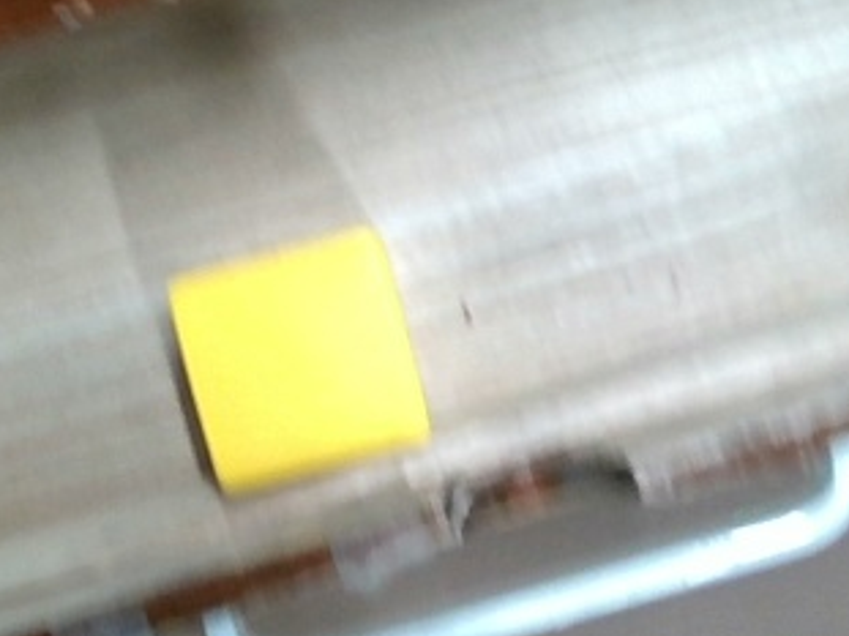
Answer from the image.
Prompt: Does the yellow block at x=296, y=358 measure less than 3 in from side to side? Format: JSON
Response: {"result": true}

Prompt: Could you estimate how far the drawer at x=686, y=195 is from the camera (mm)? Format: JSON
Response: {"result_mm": 282}

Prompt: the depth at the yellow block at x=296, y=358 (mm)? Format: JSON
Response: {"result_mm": 249}

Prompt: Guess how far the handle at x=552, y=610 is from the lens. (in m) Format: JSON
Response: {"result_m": 0.270}

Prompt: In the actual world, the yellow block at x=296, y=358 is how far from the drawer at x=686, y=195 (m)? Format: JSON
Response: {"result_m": 0.114}

